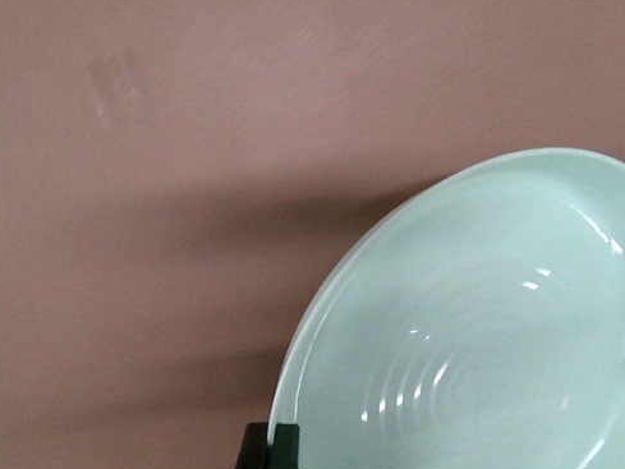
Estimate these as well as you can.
Question: Depth to the spot at pixel 455,271, please. In inches, please.
Answer: ~6.5 inches

Question: Please report the distance between the lens and the green plate @ 501,362. In inches, please.
Answer: ~7.1 inches

Question: Compute the depth of the spot at pixel 352,228 in camera coordinates. In inches, please.
Answer: ~8.4 inches

Question: How far back from the lens is the spot at pixel 413,426 in inches?
Answer: ~7.0 inches

Question: So how far away from us is the spot at pixel 335,49 in this picture in inches?
Answer: ~7.9 inches

Question: distance from the spot at pixel 413,426 to the green plate @ 501,362 in inches?
Answer: ~1.6 inches

Question: I want to know how far the spot at pixel 363,162 is from the camera. In inches, please.
Answer: ~8.2 inches

